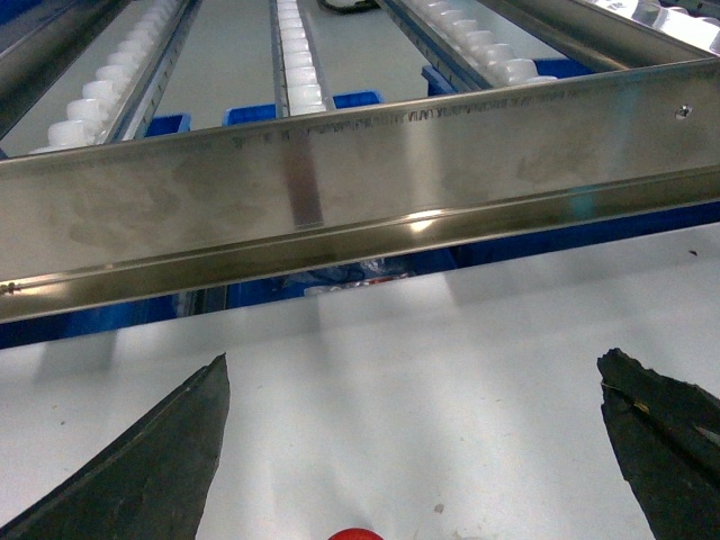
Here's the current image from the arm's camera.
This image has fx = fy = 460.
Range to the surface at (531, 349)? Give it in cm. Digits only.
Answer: 33.2
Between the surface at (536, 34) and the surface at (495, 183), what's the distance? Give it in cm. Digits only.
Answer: 25.7
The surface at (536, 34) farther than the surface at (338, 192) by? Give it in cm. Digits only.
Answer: 17.9
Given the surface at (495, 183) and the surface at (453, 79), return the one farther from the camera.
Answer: surface at (453, 79)
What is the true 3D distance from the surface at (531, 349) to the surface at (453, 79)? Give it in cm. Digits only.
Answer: 24.3
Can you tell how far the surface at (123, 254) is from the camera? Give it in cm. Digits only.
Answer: 24.7
